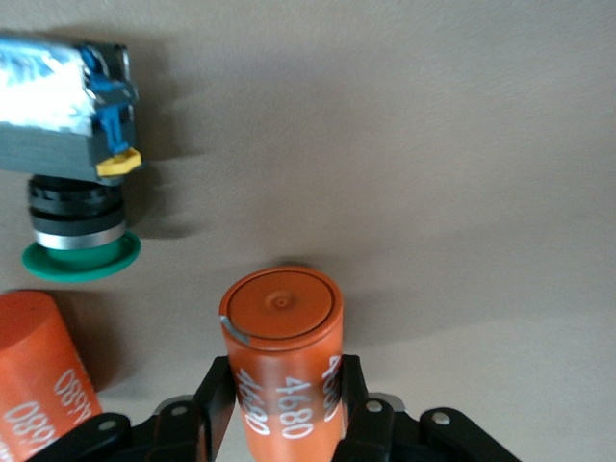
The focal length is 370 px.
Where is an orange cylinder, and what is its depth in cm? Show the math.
Position in the image: (281, 315)
Opposite edges: (230, 364), (340, 364)
Size in the image = 340 − 230 = 110 px
True size ≈ 4.0 cm
Distance from the camera = focal length × true size ÷ size in the image = 370 × 4.0 ÷ 110 = 13.5 cm
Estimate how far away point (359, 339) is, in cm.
18.2
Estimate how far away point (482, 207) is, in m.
0.144
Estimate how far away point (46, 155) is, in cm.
11.2
